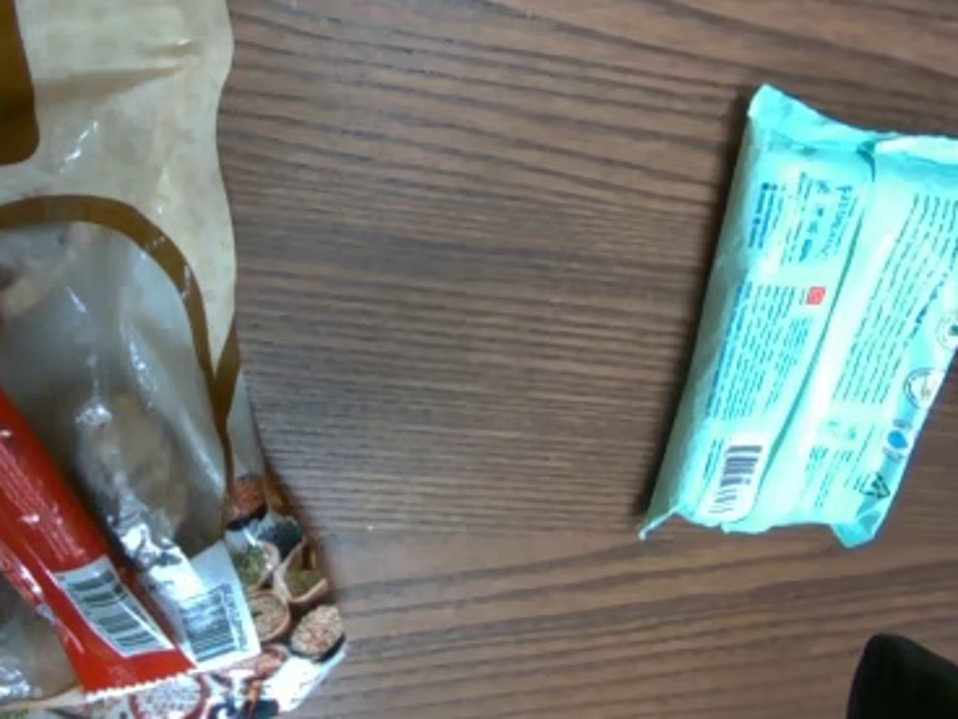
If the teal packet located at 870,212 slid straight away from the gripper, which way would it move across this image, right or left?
Right.
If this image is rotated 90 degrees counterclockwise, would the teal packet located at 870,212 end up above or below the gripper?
Above.
